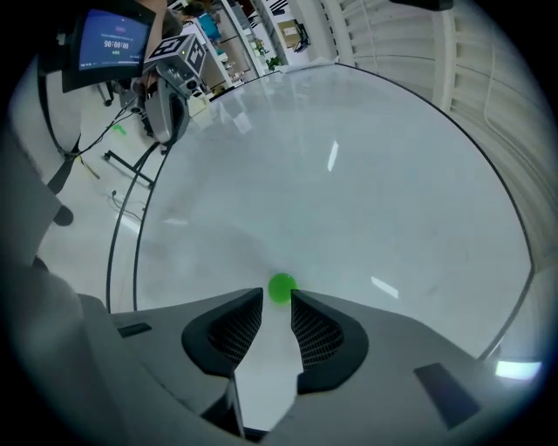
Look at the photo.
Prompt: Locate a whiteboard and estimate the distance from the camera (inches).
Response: (366,175), 6.7 inches

